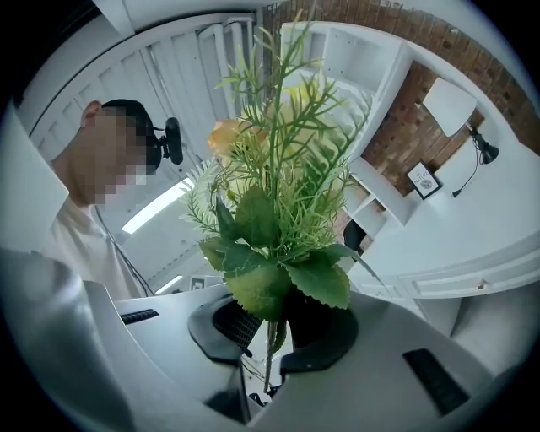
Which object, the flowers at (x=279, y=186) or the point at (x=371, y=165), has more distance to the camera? The point at (x=371, y=165)
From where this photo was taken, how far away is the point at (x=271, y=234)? 3.3 inches
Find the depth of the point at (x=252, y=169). 3.2 inches
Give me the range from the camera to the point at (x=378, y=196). 24.2 inches
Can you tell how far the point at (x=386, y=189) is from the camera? 25.3 inches
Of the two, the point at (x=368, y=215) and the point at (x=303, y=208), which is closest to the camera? The point at (x=303, y=208)
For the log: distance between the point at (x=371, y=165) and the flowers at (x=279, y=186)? 42.2 inches
